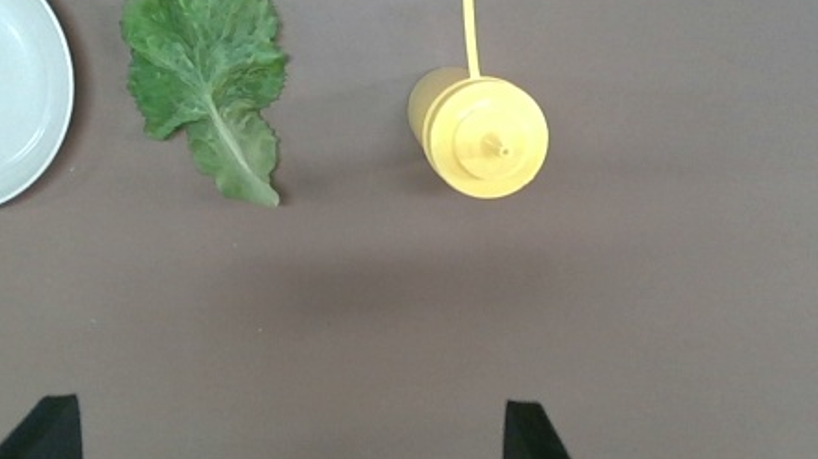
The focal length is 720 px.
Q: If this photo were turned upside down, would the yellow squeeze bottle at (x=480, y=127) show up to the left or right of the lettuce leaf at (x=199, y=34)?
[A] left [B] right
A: A
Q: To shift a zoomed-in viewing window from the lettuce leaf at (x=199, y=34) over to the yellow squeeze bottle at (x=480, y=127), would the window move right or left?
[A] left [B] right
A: B
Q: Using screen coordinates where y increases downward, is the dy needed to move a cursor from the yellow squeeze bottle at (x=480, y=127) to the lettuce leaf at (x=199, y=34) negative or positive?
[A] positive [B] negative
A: B
